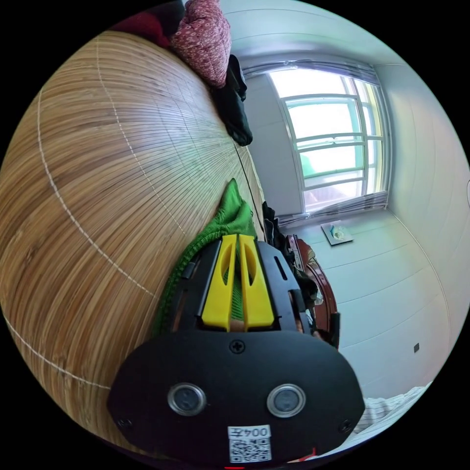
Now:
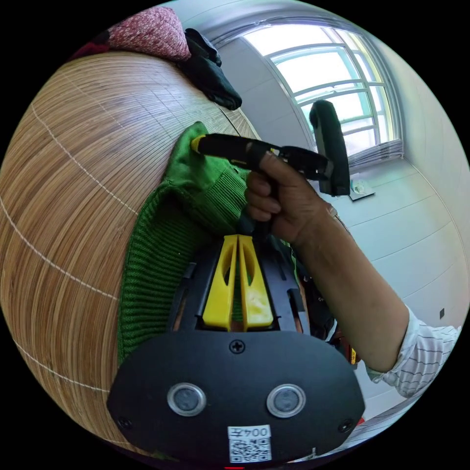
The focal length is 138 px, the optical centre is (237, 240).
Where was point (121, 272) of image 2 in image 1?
[163, 274]
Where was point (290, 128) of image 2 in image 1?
[285, 171]
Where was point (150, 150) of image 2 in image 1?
[190, 174]
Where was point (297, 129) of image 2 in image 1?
[292, 173]
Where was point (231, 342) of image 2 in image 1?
on the gripper
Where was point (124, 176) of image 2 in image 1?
[173, 192]
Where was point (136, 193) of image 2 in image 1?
[180, 209]
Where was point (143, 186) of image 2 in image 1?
[184, 205]
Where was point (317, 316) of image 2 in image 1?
hidden
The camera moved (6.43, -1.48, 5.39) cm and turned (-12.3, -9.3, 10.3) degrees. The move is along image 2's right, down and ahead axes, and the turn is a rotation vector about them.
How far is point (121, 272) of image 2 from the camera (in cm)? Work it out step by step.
Same point in image 1: (163, 274)
Lens distortion: too large to triangulate
Depth by eye ≈ 11.0 cm
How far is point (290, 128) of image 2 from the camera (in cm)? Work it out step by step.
Same point in image 1: (285, 171)
Lens distortion: too large to triangulate
Depth by eye ≈ 185.9 cm
